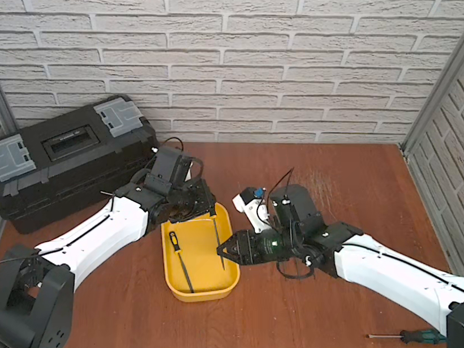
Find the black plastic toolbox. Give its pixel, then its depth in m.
(36, 176), 0.929 m
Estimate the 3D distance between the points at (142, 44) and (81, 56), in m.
0.16
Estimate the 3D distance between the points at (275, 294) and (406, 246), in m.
0.36
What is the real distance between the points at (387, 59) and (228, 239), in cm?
65.6
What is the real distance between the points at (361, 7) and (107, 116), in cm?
66.0
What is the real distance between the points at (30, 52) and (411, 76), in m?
1.00
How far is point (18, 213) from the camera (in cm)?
93.5
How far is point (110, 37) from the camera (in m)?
1.01
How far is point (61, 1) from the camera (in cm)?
93.7
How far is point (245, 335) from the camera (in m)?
0.88
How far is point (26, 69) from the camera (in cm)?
108.1
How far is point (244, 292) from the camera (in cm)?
94.1
